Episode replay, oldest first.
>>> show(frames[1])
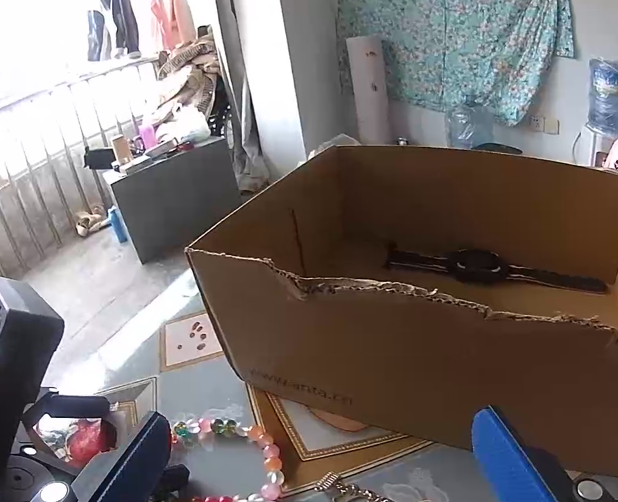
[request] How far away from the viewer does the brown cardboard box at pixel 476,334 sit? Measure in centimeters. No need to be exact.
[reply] Estimated at 14 cm.
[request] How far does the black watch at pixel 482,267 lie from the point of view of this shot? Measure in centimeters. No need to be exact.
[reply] Depth: 32 cm.
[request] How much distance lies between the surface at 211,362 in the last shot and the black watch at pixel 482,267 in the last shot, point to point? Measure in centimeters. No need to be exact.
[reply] Estimated: 25 cm.
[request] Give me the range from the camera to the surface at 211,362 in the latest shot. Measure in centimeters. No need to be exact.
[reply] Its depth is about 29 cm.
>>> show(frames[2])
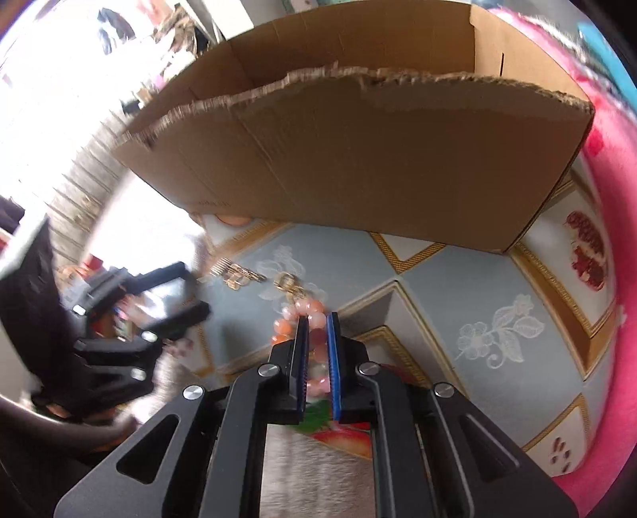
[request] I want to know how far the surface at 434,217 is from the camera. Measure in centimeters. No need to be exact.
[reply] Roughly 12 cm from the viewpoint.
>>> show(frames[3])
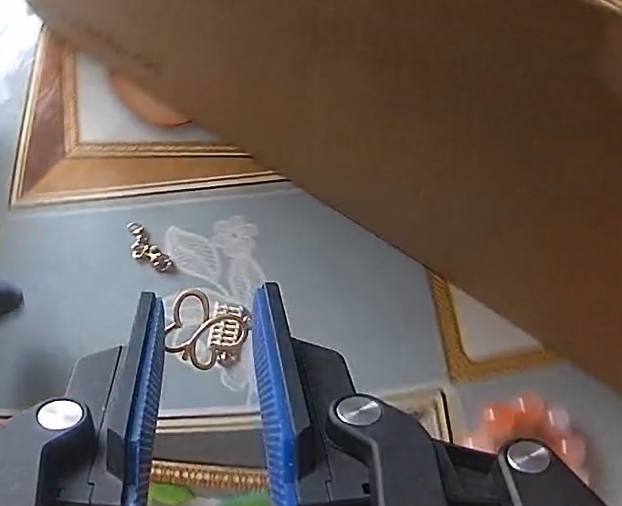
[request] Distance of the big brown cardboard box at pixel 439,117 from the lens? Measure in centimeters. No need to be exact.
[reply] Around 10 cm.
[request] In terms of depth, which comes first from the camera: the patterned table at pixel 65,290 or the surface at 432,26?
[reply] I'd say the surface at 432,26.
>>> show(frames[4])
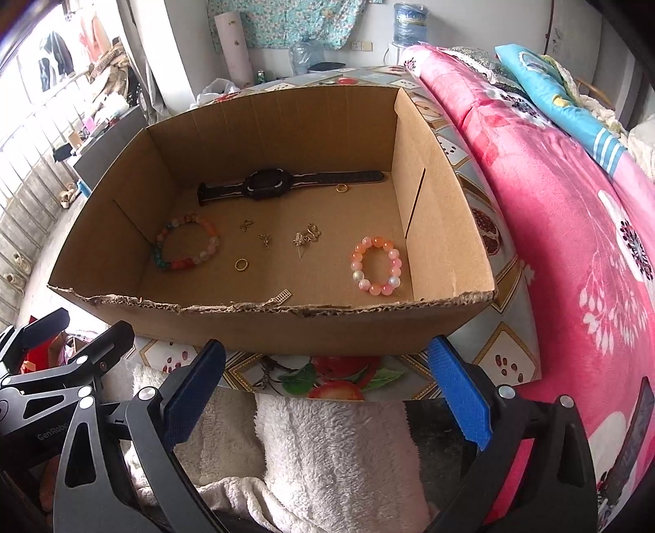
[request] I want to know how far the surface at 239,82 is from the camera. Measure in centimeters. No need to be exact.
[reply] Close to 148 cm.
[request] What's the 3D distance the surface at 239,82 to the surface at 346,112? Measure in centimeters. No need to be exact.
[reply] Around 194 cm, point to point.
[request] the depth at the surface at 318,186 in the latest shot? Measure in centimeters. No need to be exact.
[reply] I'd say 27 cm.
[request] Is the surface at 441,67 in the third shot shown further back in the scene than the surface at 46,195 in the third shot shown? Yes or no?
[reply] No
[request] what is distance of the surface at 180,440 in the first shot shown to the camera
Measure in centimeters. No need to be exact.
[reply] Roughly 22 cm from the viewpoint.
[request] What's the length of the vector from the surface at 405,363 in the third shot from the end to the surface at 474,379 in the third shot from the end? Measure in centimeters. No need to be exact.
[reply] They're about 4 cm apart.
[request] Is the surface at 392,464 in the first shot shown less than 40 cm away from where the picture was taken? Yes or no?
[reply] Yes
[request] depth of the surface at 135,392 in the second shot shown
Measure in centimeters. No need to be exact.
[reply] 9 cm, roughly.
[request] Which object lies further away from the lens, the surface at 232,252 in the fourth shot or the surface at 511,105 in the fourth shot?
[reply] Looks like the surface at 511,105 in the fourth shot.
